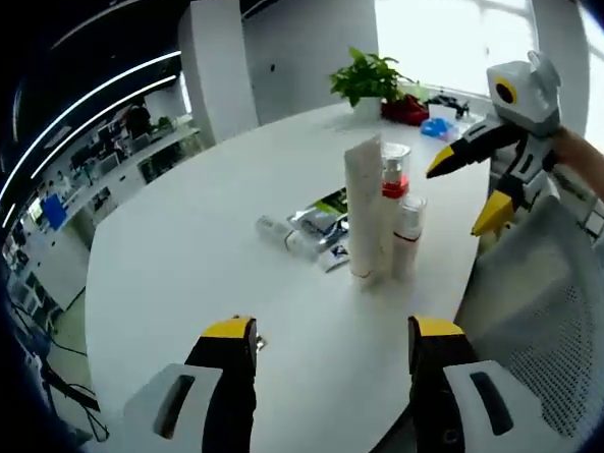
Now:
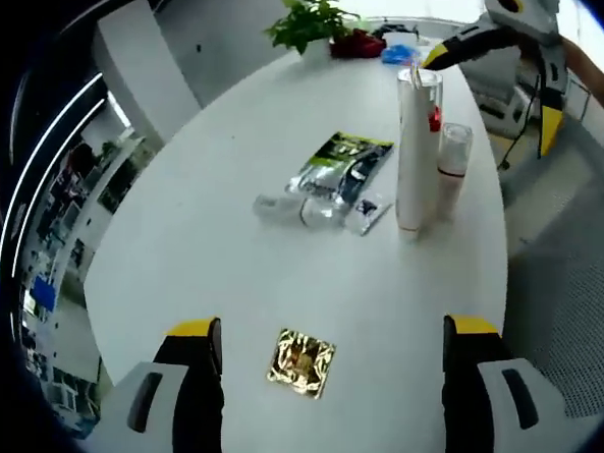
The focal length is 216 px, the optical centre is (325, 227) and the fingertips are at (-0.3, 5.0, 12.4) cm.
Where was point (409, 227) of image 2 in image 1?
[357, 274]
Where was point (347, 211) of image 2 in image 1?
[324, 250]
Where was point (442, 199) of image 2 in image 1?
[395, 258]
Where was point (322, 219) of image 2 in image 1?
[301, 248]
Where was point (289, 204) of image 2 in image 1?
[282, 229]
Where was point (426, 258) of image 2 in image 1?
[369, 305]
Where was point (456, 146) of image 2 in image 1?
[409, 213]
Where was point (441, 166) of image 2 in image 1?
[395, 228]
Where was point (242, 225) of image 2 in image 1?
[241, 238]
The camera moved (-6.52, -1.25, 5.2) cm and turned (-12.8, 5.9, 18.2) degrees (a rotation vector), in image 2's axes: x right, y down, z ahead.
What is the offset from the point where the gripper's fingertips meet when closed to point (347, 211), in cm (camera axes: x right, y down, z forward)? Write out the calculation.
In image 1: (324, 250)
Lens distortion: small
Without the rotation = (324, 250) rotated by (12.8, -5.9, -18.2) degrees = (302, 205)
Disparity in x = 302 - 347 = -45 px
Pixels from centre = 302 - 325 = -23 px
Depth = (focal length * move right - pixels from centre * move ahead) / disparity = (216 * (-6.52) - (-23) * 5.2) / (-45) = (-1408.32 - (-119.6)) / (-45) = -1288.72 / (-45) = 28.6 cm
Right of the camera = (x - centre x) * depth / focal length = (347 - 325) * 28.6 / 216 = 2.9 cm
Down from the camera = (y - centre y) * depth / focal length = (211 - 227) * 28.6 / 216 = -2.1 cm
From the fingertips = (right, down, depth) - fingertips = (2.9, -2.1, 28.6) - (-0.3, 5.0, 12.4) = (3.2, -7.1, 16.2) cm
Between the fingers? no
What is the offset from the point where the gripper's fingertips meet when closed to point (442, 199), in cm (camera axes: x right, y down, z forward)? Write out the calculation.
In image 1: (395, 258)
Lens distortion: too large to triangulate
Depth by eye: about 20.3 cm
Right of the camera: about 12.3 cm
Down from the camera: about -3.0 cm
From the fingertips = (right, down, depth) - fingertips = (12.3, -3.0, 20.3) - (-0.3, 5.0, 12.4) = (12.6, -8.0, 7.9) cm
Between the fingers? no
